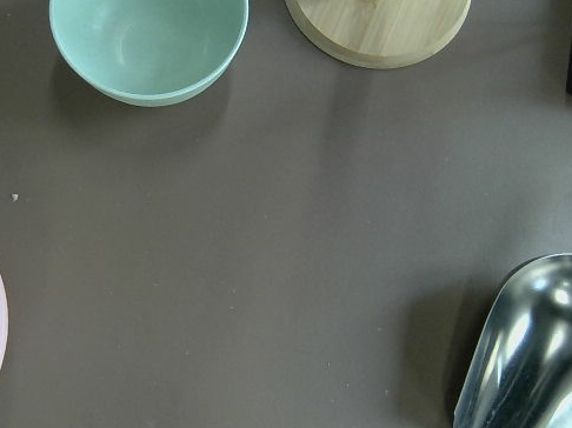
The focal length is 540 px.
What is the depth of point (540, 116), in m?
0.42
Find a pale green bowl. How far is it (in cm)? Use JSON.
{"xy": [151, 12], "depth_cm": 41.4}
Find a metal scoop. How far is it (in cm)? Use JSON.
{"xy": [525, 403], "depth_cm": 35.6}
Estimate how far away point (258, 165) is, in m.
0.41
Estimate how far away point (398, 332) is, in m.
0.39
